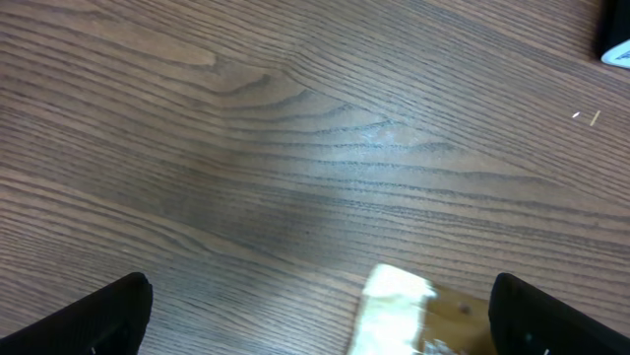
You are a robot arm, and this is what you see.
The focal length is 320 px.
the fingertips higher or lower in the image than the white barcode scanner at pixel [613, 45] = lower
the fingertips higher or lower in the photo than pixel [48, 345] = higher
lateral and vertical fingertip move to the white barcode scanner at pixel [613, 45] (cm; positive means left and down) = (-22, -6)
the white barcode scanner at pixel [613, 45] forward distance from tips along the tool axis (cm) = 18
